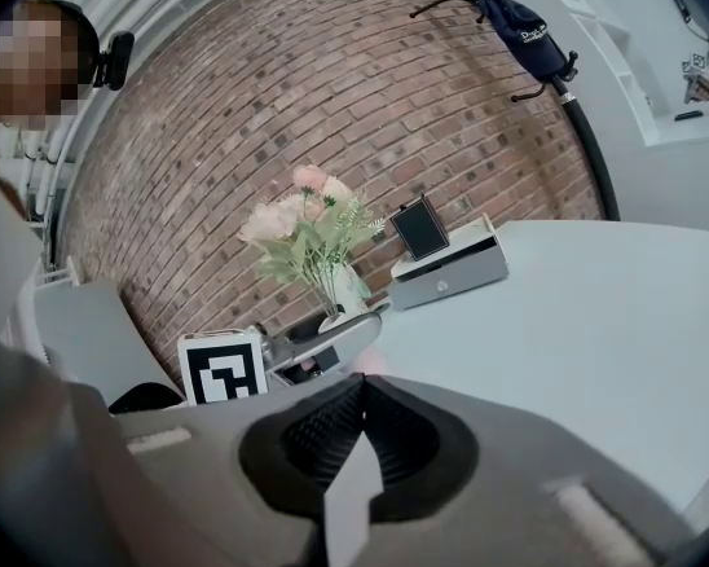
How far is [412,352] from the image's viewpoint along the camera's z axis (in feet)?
1.005

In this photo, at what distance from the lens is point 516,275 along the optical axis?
0.943ft

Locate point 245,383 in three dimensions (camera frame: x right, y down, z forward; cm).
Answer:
(-8.7, 8.0, 13.6)

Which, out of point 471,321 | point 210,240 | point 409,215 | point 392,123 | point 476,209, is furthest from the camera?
point 210,240

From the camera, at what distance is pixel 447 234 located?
0.423 m

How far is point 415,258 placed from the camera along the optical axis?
441 millimetres

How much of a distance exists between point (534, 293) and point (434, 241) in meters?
0.228

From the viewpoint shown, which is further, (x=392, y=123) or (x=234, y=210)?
(x=234, y=210)

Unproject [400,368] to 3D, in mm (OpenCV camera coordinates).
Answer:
(72, 134, 290)

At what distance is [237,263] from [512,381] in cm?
74.9

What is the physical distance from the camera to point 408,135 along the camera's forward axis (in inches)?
19.39

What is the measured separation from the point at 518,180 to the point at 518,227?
0.743 ft

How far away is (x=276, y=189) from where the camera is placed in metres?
0.551

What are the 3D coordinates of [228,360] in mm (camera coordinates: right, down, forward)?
(-99, 61, 134)

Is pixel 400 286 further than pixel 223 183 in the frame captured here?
No

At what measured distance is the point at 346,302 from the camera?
0.523m

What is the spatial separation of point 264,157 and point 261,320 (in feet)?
1.811

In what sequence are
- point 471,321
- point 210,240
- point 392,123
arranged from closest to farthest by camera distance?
point 471,321, point 392,123, point 210,240

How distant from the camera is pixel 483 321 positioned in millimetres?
260

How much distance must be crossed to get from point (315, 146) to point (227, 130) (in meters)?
0.343

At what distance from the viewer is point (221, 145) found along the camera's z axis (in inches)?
20.29

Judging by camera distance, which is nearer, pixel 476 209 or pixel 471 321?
pixel 471 321

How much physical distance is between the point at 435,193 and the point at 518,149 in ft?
1.231
